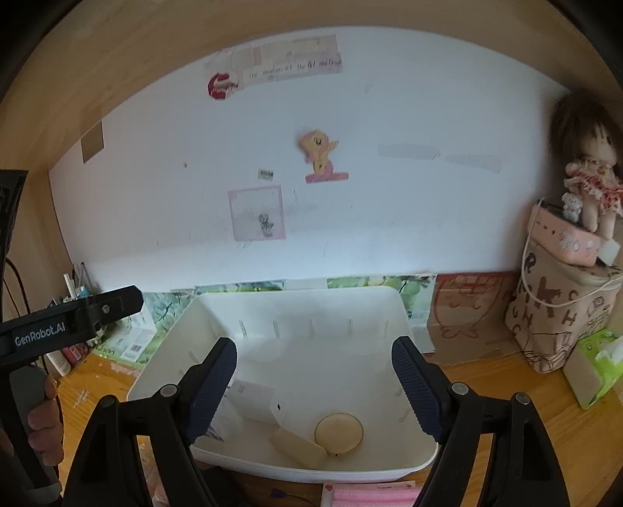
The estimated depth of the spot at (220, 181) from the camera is 27.8 cm.
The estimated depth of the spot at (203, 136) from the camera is 24.8 cm.
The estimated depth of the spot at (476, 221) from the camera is 27.2 cm.
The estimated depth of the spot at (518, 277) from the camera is 30.2 cm.
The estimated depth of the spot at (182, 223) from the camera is 31.0 cm.
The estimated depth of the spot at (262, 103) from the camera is 22.6 cm.
